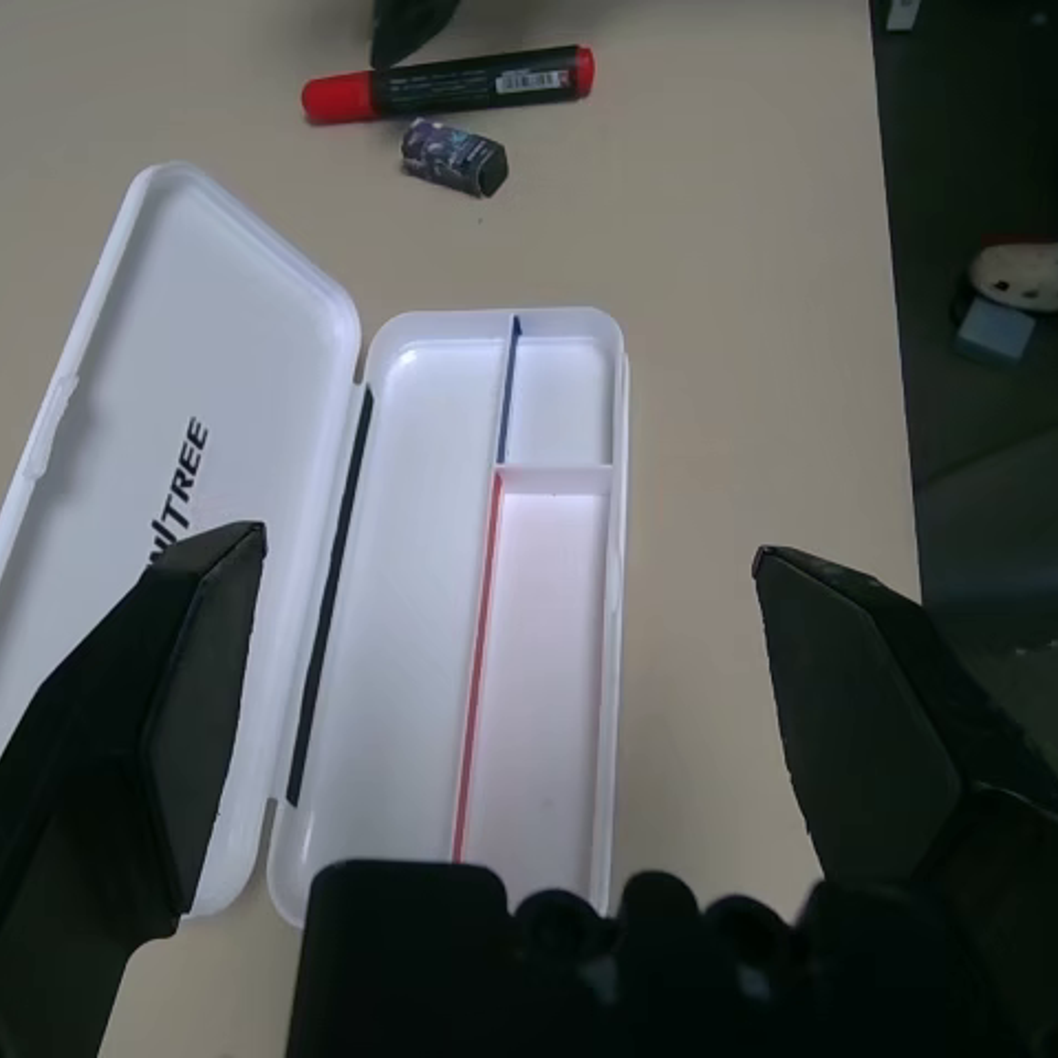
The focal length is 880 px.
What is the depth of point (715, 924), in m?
0.061
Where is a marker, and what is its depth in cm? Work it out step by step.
Position in the image: (552, 76)
Edges: (302, 102), (594, 70)
Size in the image = √((594 - 302)² + (102 - 70)²) = 294 px
True size ≈ 12.3 cm
Depth = focal length × true size / size in the image = 880 × 12.3 / 294 = 36.8 cm
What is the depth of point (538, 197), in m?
0.334
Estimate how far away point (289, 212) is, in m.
0.357
